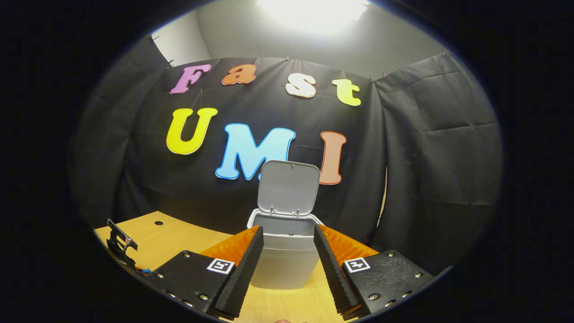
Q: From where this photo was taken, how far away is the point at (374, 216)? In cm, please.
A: 69.0 cm or so.
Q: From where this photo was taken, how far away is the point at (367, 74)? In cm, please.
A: 84.0 cm or so.
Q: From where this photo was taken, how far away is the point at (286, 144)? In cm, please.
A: 65.5 cm or so.
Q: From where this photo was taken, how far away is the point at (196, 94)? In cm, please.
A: 62.0 cm or so.
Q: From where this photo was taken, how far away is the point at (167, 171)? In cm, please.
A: 56.4 cm or so.
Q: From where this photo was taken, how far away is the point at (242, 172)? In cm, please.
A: 61.3 cm or so.
